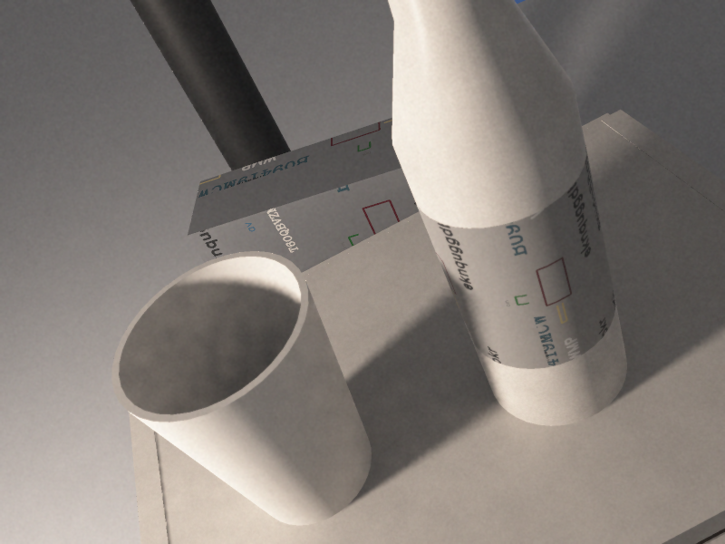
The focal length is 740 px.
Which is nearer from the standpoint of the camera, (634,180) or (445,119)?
(445,119)

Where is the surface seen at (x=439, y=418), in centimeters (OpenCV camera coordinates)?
(3.4, 6.6, 33.1)

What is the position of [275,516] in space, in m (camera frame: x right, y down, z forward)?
(-0.038, 0.105, 0.317)

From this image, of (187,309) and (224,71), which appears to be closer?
(187,309)

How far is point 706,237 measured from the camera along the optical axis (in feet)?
1.144

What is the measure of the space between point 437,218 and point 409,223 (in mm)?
192

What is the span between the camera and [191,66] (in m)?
0.560

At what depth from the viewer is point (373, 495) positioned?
315 millimetres

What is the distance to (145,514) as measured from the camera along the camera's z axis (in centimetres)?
35.2

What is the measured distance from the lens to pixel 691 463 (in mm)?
276

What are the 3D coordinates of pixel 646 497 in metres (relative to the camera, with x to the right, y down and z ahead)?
(0.105, 0.084, 0.274)

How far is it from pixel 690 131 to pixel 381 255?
53.1 centimetres

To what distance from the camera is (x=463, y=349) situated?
1.160ft

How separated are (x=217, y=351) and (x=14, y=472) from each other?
1.996ft

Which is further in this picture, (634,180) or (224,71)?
(224,71)

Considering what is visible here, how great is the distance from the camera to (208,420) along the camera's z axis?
245 millimetres

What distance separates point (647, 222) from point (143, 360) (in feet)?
0.815

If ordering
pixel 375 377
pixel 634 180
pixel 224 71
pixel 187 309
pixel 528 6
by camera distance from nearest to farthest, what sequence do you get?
1. pixel 187 309
2. pixel 375 377
3. pixel 634 180
4. pixel 224 71
5. pixel 528 6

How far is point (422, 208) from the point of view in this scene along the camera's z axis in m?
0.248

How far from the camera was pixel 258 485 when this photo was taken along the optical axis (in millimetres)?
285

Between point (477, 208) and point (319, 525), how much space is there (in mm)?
163

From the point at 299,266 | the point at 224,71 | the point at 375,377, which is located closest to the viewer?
the point at 375,377

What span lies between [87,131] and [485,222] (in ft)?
4.298
